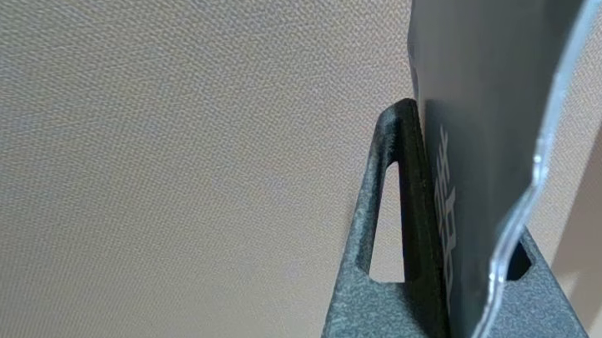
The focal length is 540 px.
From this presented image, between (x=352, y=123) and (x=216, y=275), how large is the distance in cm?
10.3

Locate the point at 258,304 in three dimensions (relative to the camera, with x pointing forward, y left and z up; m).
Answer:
(0.282, 0.021, -0.067)

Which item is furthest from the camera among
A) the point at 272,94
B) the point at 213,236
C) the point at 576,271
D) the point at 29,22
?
the point at 576,271

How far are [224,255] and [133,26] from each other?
0.118m

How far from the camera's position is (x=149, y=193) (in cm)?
21.3

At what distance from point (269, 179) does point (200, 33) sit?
0.230 ft

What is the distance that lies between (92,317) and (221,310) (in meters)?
0.057

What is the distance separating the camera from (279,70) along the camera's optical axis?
18.0cm

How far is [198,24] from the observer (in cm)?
16.5

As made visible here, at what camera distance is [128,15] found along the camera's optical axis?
160mm

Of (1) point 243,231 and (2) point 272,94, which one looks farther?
(1) point 243,231

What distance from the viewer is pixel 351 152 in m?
0.213

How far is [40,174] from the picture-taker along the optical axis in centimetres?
19.8

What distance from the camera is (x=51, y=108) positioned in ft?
0.587

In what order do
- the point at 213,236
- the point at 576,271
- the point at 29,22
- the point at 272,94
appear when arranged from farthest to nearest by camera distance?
the point at 576,271 > the point at 213,236 > the point at 272,94 > the point at 29,22

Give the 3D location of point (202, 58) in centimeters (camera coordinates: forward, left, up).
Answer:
(17.3, 3.0, 3.5)

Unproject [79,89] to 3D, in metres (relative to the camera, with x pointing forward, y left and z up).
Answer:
(0.175, 0.067, 0.025)

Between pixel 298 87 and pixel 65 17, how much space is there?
0.235 feet

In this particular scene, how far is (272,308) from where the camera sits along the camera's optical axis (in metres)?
0.288

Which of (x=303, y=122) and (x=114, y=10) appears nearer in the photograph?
(x=114, y=10)

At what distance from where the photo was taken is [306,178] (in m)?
0.220

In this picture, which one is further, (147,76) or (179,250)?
(179,250)

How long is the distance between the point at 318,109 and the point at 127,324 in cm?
15.0
